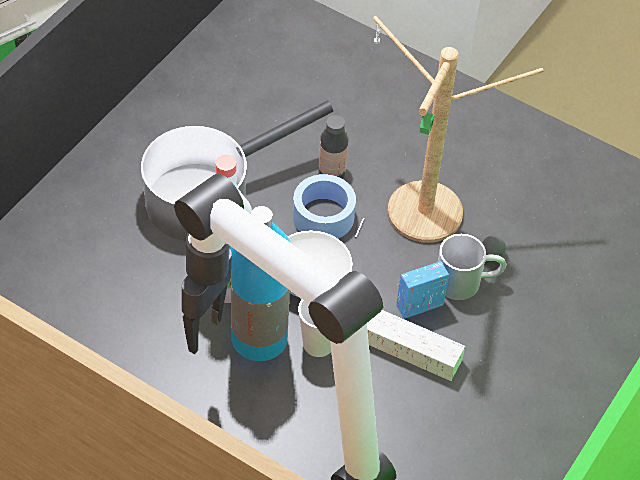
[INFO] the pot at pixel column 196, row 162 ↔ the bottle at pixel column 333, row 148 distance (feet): 0.8
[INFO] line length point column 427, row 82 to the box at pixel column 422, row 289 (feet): 1.7
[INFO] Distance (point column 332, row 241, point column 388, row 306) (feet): 0.5
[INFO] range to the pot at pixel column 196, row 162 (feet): 8.4
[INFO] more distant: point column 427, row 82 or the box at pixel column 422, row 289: point column 427, row 82
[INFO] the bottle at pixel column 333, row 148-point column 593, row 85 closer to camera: bottle at pixel column 333, row 148
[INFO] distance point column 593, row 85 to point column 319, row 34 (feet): 3.9
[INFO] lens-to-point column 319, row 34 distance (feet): 9.1
